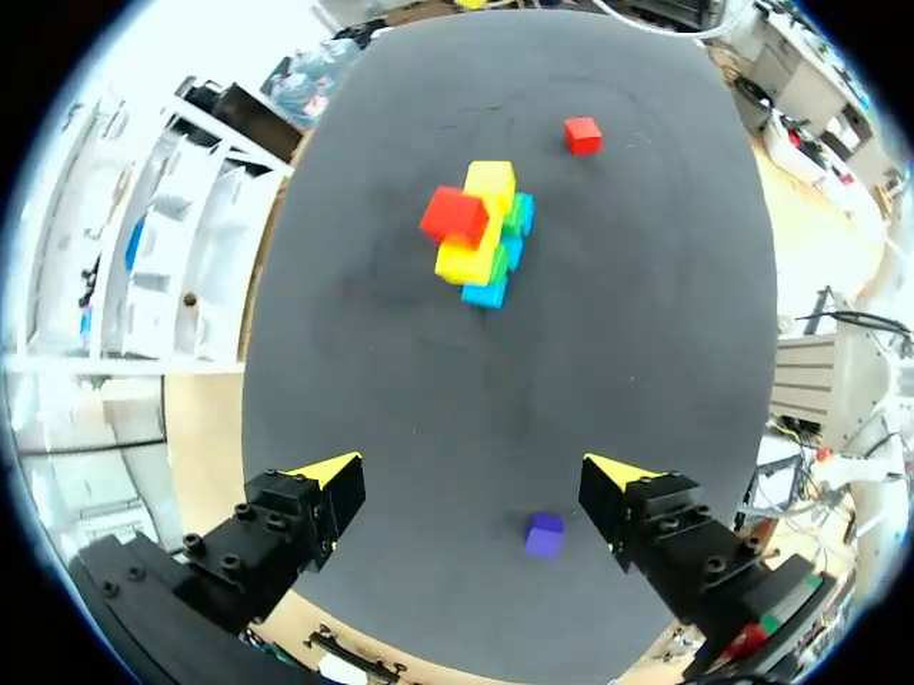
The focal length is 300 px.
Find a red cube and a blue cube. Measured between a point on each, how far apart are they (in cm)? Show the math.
Red cube: pixel (581, 132), depth ≈ 23.2 cm
Blue cube: pixel (483, 296), depth ≈ 24.9 cm
Gap in the image plane ≈ 20.4 cm
Depth gap = 24.9 - 23.2 = 1.7 cm
Distance = sqrt(gap in the image plane^2 + depth gap^2) = sqrt(20.4^2 + 1.7^2) = 20.5 cm
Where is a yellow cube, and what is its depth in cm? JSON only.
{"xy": [490, 179], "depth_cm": 19.1}
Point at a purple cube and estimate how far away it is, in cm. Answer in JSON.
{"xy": [544, 535], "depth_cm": 22.5}
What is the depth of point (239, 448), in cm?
134.2
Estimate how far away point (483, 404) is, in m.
0.274
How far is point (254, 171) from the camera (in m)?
1.159
